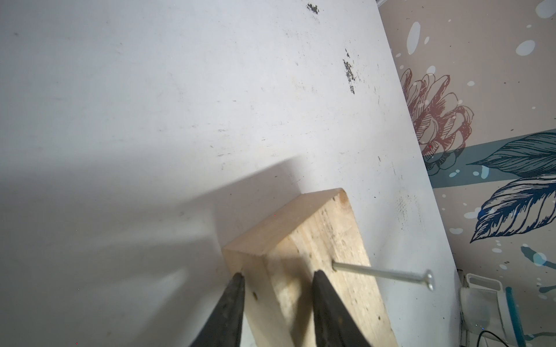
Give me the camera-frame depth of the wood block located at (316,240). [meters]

About 0.103 m from the camera.

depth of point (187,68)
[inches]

Point (187,68) sits about 4.6 in away.

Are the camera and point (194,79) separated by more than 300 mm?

No.

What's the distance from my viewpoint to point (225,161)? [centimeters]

Its depth is about 12.1 cm.

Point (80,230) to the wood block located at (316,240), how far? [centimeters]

Best guess: 10.1 cm.

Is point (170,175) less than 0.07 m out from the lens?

No.

